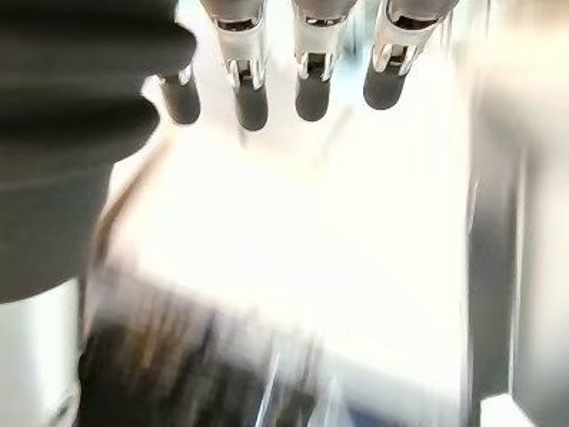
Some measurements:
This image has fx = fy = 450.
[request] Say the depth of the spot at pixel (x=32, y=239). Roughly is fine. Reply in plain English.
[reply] Roughly 6 centimeters.
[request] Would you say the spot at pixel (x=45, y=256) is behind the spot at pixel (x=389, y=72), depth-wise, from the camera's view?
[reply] No.
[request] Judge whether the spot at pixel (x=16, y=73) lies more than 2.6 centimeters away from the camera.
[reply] Yes.
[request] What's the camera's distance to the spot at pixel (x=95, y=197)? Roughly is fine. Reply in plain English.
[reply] I'd say 7 centimeters.
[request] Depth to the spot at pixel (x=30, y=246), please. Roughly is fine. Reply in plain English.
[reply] The depth is 6 centimeters.
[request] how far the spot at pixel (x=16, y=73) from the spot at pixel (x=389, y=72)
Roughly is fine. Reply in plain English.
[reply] Best guess: 14 centimeters.
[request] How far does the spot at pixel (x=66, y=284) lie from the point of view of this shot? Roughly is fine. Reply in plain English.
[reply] Approximately 7 centimeters.
